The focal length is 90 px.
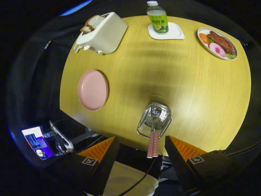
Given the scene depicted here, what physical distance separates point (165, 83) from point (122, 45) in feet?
0.900

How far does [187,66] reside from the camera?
267 mm

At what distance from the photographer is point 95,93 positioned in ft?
1.399

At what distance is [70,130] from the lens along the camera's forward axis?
113.3cm

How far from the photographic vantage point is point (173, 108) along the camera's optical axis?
297 mm

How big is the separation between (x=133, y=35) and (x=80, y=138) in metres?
1.635

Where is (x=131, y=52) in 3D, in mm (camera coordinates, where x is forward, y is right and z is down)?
(349, -1, -222)

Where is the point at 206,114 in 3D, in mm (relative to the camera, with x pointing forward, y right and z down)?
(245, 264, 63)

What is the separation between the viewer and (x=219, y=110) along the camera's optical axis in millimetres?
219

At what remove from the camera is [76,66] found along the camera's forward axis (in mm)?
499

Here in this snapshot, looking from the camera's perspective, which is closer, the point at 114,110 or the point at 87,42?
the point at 87,42

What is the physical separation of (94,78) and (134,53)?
0.733 ft

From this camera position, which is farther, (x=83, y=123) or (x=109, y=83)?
(x=83, y=123)

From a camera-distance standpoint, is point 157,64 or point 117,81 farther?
point 117,81

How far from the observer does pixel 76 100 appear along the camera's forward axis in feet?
1.649

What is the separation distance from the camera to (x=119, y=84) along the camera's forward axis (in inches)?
14.81

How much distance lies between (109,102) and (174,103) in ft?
0.876
